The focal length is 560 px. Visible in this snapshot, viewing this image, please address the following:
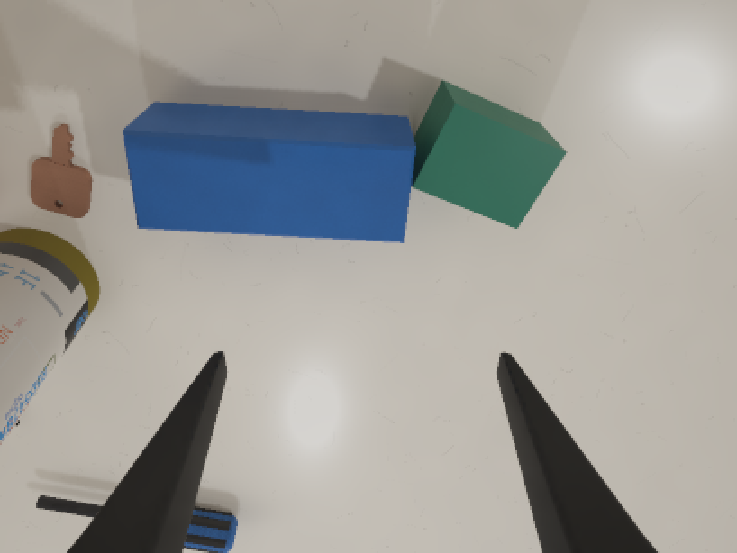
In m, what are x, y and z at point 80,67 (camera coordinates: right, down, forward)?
(-0.122, -0.088, 0.230)

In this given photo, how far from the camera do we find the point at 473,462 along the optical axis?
367 mm

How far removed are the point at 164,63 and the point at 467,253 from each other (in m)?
0.164

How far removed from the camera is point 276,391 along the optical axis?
0.331m

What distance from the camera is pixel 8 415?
212 millimetres

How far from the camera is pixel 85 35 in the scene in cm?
22.3

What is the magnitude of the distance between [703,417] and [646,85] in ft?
0.703

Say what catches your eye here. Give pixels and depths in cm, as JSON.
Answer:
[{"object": "screwdriver", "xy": [202, 532], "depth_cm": 37.0}, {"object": "block", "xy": [271, 172], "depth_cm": 21.3}, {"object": "key", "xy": [60, 179], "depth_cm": 25.2}]

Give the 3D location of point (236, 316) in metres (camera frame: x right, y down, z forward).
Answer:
(-0.071, 0.021, 0.301)

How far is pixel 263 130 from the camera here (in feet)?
0.704

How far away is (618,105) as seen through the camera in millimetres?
244

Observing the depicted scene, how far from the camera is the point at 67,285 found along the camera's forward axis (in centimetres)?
26.0

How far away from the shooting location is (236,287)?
0.291 meters
